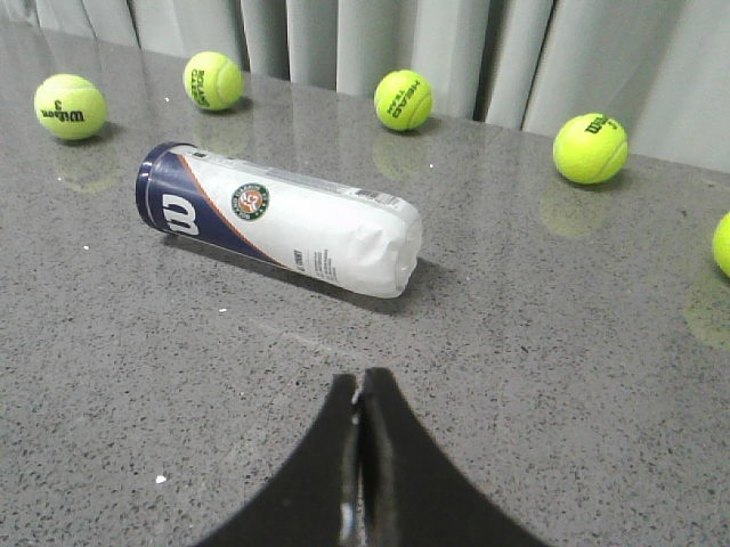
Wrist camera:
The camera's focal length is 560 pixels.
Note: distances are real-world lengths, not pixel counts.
dist pixel <264, 218> to pixel <514, 495>? Answer: Around 0.238 metres
dist pixel <559, 96> to pixel <577, 445>? Answer: Around 0.437 metres
dist pixel <553, 369> to pixel <362, 158>? Answer: Around 0.325 metres
How far away from the viewer does pixel <362, 158> sit? Answer: Around 0.606 metres
Which is the more faraway one, pixel <514, 495> or pixel <264, 218>? Answer: Pixel <264, 218>
Let me know the depth of pixel <221, 274>. Answer: Around 0.438 metres
Which is the closer of the two, pixel <553, 369> or pixel <559, 96>? Answer: Pixel <553, 369>
